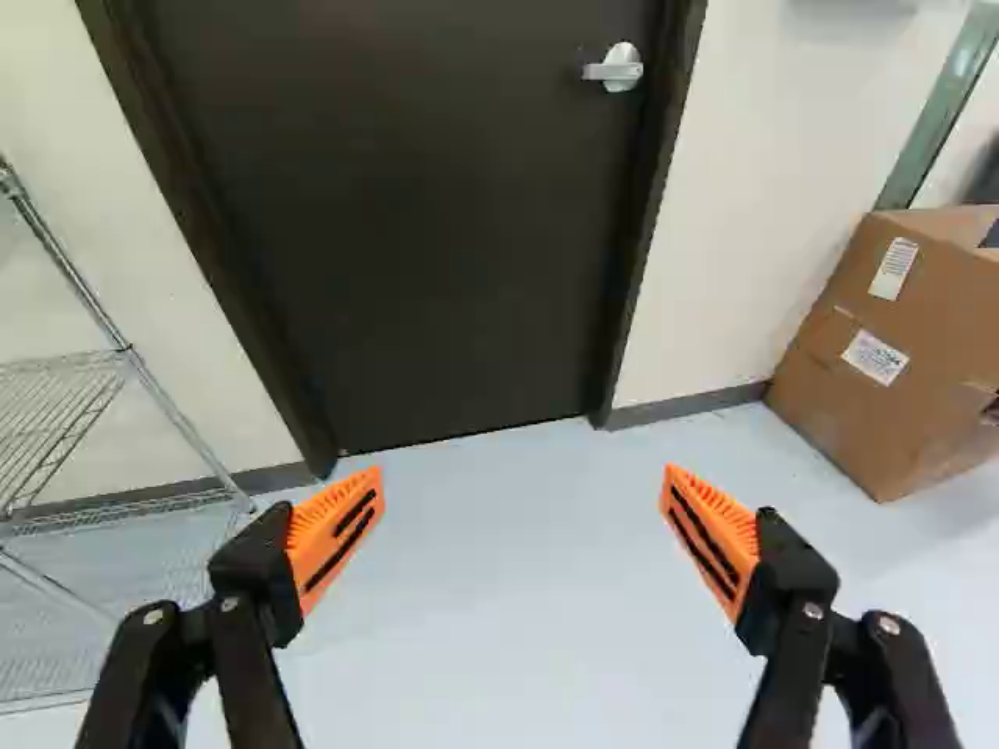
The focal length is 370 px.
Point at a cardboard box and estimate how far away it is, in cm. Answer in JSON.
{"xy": [853, 415], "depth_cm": 114.4}
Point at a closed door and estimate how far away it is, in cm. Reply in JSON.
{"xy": [406, 234], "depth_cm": 86.1}
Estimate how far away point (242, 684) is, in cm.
8.4
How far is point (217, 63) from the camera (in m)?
0.62
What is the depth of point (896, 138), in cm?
93.6
